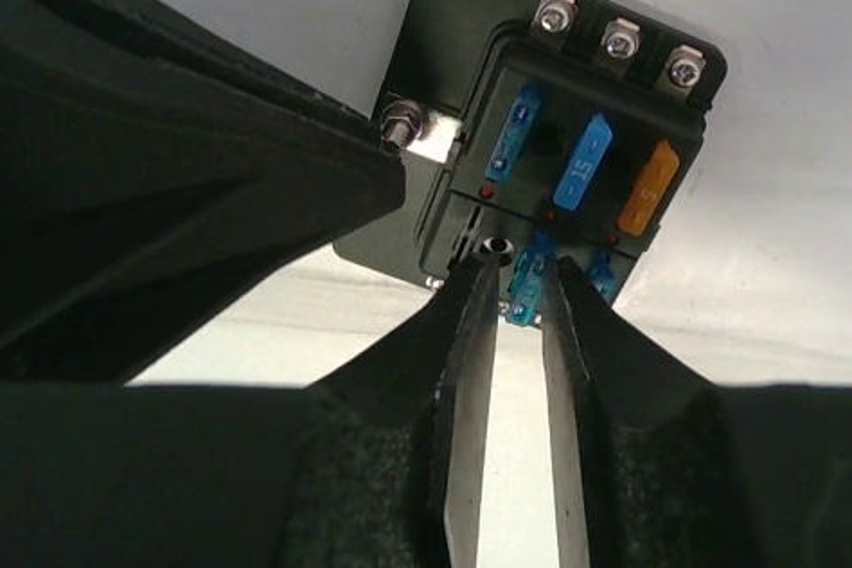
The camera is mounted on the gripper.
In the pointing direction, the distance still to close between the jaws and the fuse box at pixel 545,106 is 1 in.
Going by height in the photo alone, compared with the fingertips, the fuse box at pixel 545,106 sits higher.
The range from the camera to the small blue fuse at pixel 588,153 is 6 in.
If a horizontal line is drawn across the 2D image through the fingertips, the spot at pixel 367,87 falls above it.
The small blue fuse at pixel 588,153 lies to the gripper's right.
